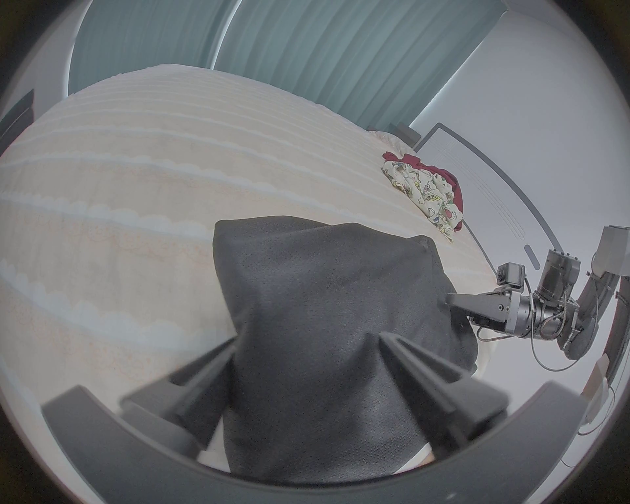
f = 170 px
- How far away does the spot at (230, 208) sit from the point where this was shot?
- 139 millimeters
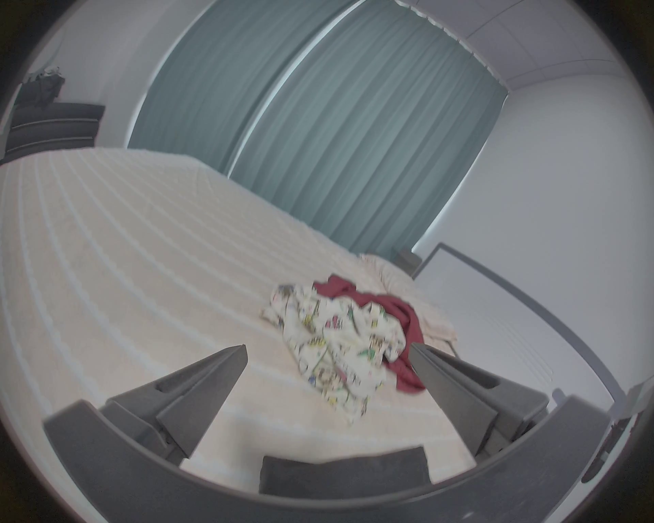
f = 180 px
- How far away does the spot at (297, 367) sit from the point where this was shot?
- 283 millimeters
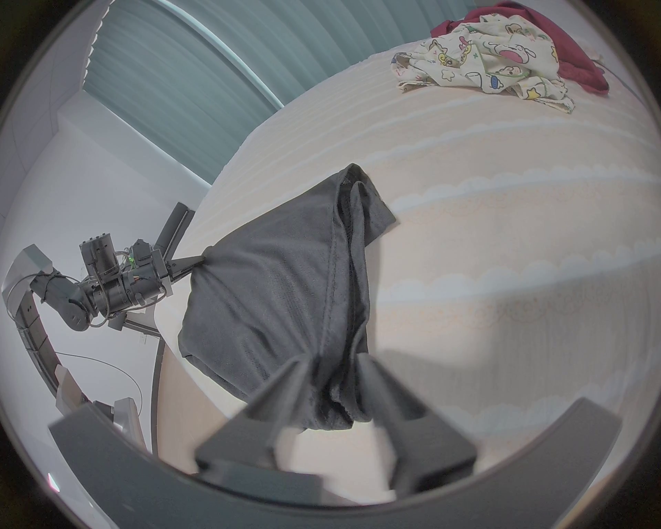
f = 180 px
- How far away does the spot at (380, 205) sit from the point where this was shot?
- 143 millimeters
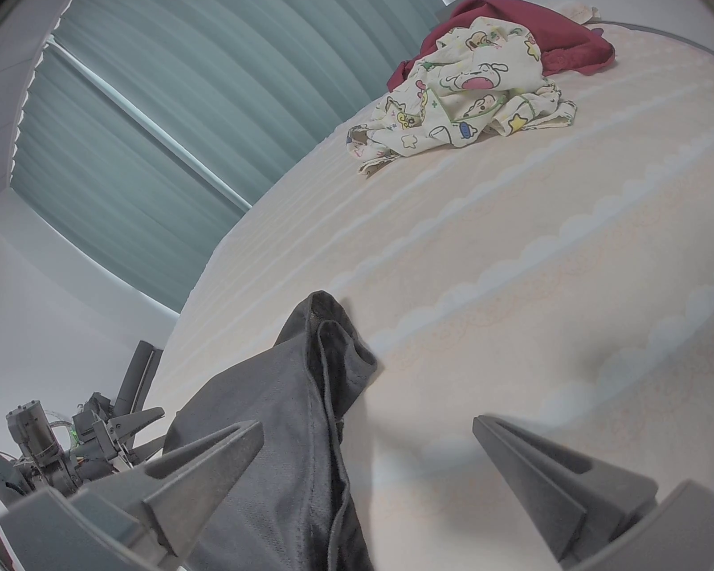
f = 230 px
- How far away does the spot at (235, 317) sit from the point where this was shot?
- 355 millimeters
